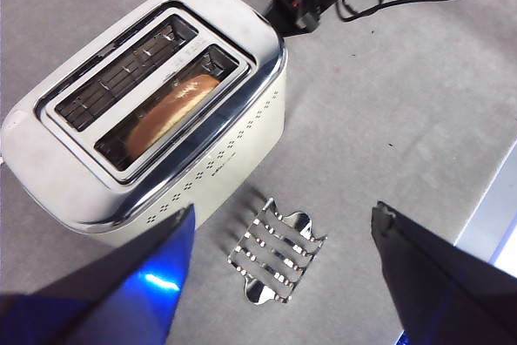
<question>In the left-right direction, how far is the toaster from the fingers? Answer in centimetres.</question>
<answer>left: 11.2 centimeters</answer>
<question>Along the line the hand is pointing, how far ahead of the fingertips does the toaster lie? Answer in centimetres.</question>
<answer>about 20.2 centimeters</answer>
